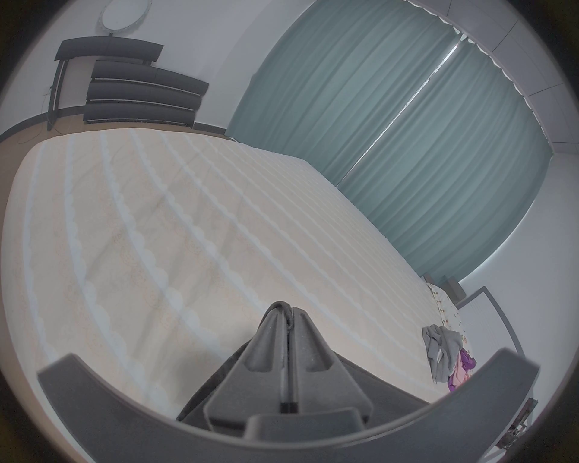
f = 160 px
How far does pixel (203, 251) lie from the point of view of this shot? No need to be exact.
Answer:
20 cm
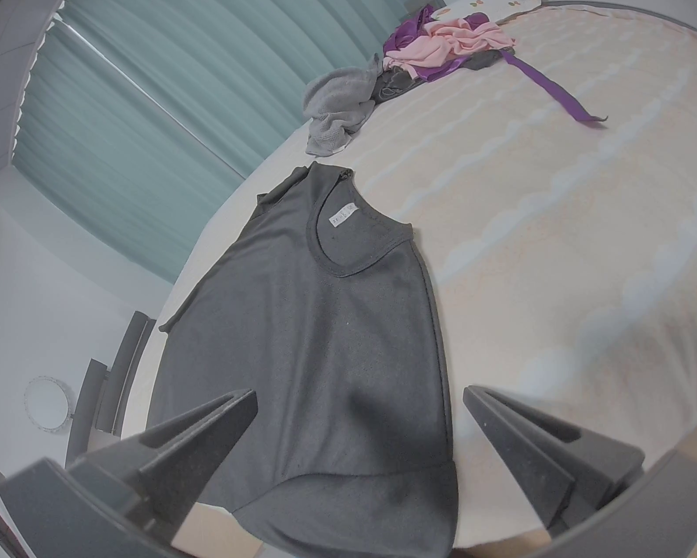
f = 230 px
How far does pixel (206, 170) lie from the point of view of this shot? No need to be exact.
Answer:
146 cm
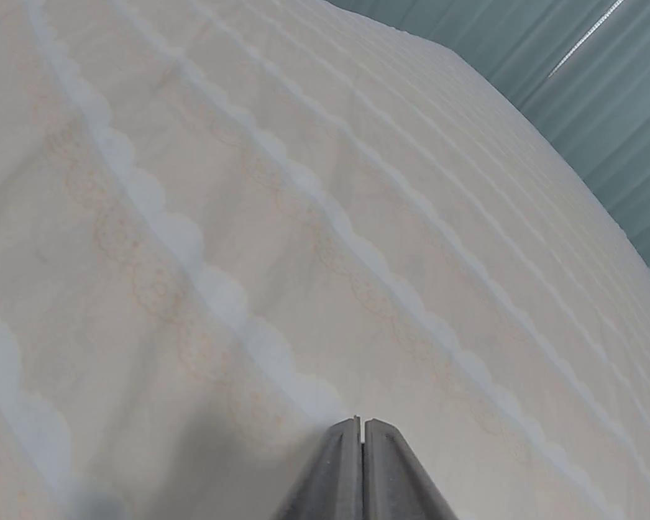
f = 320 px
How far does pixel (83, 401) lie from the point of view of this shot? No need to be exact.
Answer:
8 cm
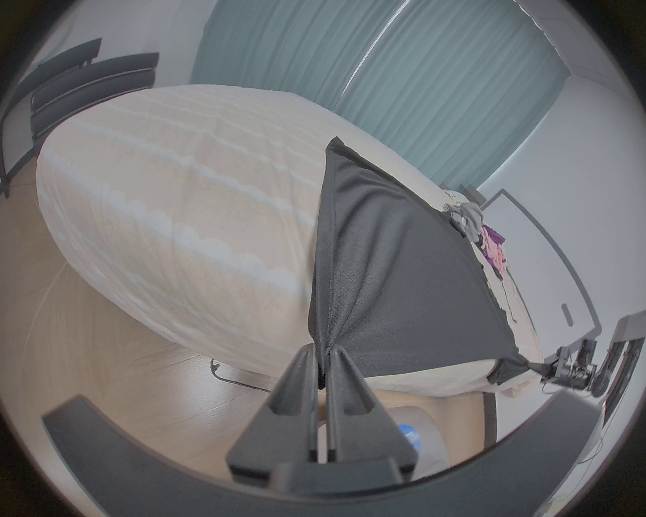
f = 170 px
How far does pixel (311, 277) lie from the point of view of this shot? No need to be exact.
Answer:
14 cm
